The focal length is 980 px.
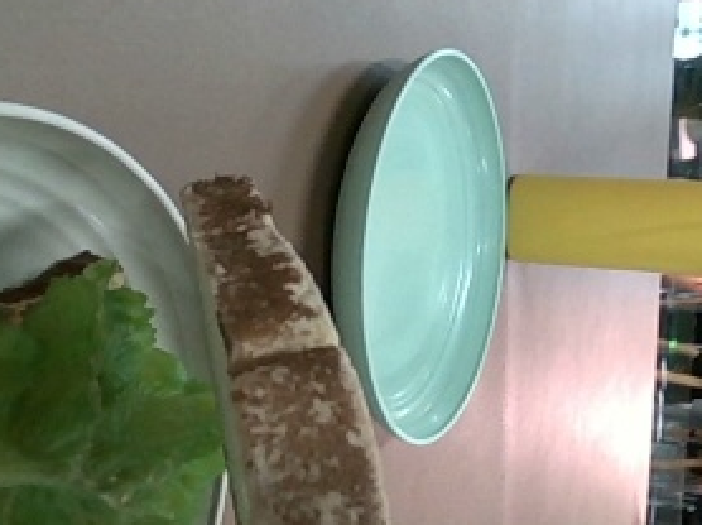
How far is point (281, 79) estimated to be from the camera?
39.7cm

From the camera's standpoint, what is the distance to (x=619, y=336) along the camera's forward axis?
117.3 centimetres

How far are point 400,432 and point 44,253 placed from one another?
24.6 centimetres

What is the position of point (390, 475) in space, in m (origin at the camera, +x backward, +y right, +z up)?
(-0.536, 0.022, -0.117)

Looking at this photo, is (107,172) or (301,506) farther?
(107,172)

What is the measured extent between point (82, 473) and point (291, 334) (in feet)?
0.314

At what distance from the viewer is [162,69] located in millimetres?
325

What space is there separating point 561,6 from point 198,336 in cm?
57.5

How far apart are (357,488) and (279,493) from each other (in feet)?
0.036

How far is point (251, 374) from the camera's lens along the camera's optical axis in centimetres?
14.9

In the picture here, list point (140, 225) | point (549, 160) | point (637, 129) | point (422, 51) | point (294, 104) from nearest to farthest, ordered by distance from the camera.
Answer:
1. point (140, 225)
2. point (294, 104)
3. point (422, 51)
4. point (549, 160)
5. point (637, 129)

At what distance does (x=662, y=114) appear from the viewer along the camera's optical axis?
1360 millimetres

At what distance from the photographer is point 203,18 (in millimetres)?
344

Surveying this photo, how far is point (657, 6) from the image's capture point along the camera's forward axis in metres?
1.240

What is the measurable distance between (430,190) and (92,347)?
0.330m

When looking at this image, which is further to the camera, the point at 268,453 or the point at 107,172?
the point at 107,172

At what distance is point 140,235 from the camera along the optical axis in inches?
11.72

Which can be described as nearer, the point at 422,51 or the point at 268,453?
the point at 268,453

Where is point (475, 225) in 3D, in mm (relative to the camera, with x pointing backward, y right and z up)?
(-590, 76, 22)

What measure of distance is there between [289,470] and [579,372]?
868 millimetres

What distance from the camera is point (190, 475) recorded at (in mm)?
244

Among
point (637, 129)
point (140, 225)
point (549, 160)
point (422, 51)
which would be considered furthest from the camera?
point (637, 129)

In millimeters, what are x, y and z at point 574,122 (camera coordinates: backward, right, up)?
(-869, 201, 126)
